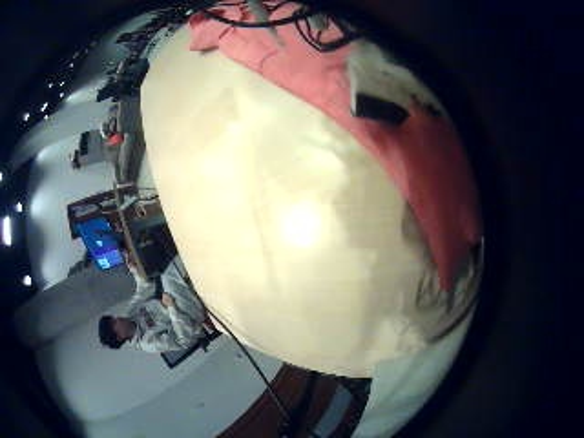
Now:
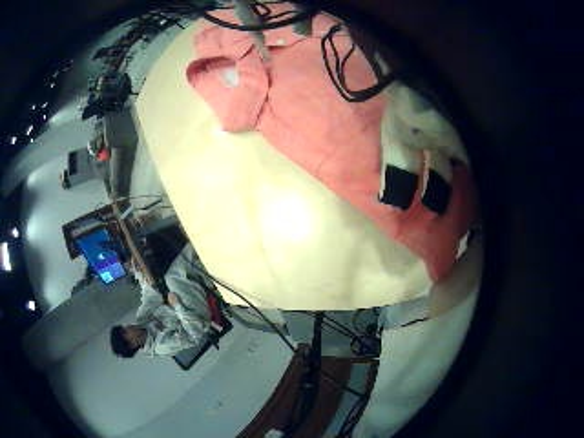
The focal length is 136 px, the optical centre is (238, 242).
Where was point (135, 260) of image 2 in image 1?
[131, 253]
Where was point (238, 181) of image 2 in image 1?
[242, 210]
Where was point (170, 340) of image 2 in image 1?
[157, 340]
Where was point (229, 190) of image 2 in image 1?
[228, 219]
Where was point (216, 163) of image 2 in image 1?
[213, 175]
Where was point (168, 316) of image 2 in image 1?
[160, 314]
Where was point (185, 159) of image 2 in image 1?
[176, 161]
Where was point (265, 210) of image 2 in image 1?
[277, 264]
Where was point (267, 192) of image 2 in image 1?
[286, 241]
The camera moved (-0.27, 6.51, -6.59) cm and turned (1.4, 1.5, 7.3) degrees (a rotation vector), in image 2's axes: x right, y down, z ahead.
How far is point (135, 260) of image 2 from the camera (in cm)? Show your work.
In image 1: (131, 253)
Lens distortion: too large to triangulate
Depth by eye ≈ 84.6 cm
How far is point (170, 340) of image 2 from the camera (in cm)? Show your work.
In image 1: (157, 340)
Lens distortion: too large to triangulate
Depth by eye ≈ 78.9 cm
